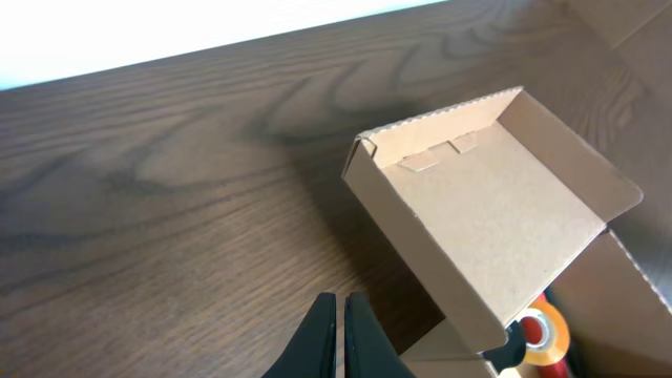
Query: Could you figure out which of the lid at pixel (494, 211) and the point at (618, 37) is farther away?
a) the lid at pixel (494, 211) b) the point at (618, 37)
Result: b
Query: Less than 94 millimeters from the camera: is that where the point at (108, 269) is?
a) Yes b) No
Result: b
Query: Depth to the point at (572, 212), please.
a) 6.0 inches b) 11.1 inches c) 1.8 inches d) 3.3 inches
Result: b
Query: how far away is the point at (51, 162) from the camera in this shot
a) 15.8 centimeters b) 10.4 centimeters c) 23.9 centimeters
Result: c
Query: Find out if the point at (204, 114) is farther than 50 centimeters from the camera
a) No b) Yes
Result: a
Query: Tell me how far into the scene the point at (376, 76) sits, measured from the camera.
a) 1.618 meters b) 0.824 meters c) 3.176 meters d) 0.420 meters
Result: d
